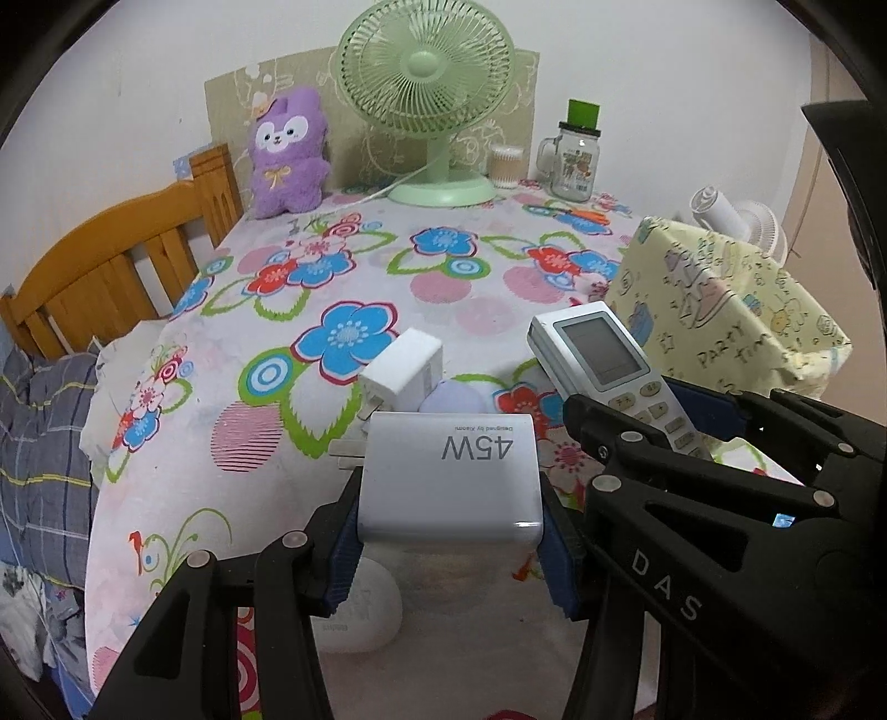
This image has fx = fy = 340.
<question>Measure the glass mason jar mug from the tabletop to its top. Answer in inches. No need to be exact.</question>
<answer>5in</answer>
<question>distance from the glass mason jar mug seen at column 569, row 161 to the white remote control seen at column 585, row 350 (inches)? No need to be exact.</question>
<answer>19in</answer>
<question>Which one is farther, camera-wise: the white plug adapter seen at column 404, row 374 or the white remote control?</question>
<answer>the white plug adapter</answer>
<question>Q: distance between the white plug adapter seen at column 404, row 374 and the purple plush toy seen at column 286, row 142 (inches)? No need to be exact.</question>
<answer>18in</answer>
